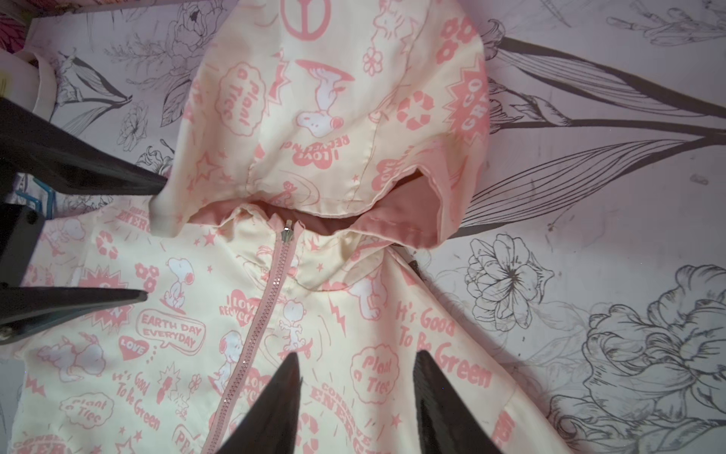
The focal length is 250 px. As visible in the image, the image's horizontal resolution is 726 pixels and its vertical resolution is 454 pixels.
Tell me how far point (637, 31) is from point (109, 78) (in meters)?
0.600

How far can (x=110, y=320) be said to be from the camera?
10.96 inches

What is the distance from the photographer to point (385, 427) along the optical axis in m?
0.181

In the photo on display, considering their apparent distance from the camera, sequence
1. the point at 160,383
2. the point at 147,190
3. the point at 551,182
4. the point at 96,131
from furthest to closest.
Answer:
the point at 96,131, the point at 160,383, the point at 551,182, the point at 147,190

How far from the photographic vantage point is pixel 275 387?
0.251 feet

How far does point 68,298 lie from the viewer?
123 millimetres

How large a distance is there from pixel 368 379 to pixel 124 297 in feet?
0.504

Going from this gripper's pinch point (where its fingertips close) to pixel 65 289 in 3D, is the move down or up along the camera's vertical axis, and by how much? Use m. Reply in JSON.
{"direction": "up", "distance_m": 0.021}

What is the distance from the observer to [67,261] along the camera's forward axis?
31.2 cm

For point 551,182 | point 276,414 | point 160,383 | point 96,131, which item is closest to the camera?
point 276,414

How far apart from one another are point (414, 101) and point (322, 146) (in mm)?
79

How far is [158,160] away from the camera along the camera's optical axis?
12.43 inches

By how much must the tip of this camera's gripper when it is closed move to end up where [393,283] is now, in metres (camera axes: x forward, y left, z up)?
(0.100, -0.028, 0.007)

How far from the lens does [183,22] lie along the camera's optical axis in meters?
0.337

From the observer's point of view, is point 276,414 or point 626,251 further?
point 626,251

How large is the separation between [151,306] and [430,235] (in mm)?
294

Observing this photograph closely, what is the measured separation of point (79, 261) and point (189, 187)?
270 millimetres

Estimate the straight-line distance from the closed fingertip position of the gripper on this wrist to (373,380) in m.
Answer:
0.097

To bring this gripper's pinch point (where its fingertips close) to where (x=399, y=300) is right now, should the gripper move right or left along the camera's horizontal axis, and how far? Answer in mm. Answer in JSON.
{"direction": "right", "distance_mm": 32}

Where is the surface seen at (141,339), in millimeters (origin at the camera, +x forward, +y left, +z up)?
(270, 229, -116)

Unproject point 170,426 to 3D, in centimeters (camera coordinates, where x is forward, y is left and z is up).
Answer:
(25.3, 18.5, -18.8)

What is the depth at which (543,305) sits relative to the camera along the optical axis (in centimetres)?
17.8

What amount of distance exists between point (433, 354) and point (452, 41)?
0.211 metres

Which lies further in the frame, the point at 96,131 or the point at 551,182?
the point at 96,131

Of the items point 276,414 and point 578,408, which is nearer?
point 276,414

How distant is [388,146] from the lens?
0.206 metres

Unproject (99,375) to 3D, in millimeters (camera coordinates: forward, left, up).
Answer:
(272, 275, -153)
